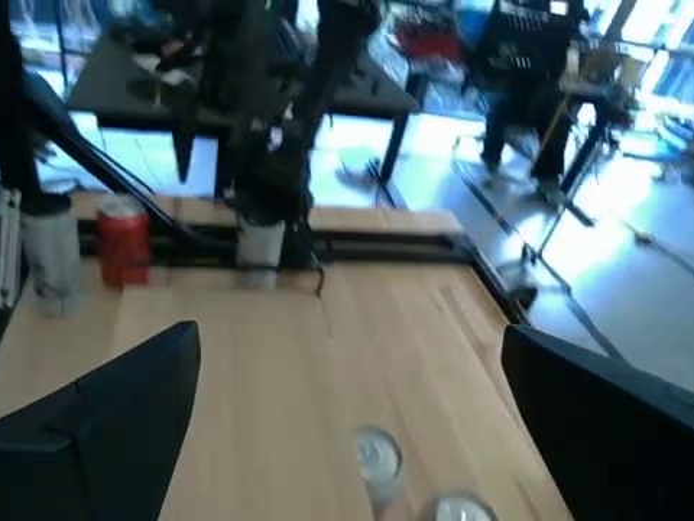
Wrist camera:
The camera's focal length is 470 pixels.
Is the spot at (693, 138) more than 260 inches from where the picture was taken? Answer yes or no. no
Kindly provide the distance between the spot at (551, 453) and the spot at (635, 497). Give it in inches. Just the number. 0.8
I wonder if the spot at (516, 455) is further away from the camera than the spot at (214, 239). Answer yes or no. no
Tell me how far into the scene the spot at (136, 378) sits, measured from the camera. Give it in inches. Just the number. 2.9
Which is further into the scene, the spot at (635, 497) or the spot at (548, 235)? spot at (548, 235)
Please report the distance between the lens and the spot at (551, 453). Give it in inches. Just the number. 3.6
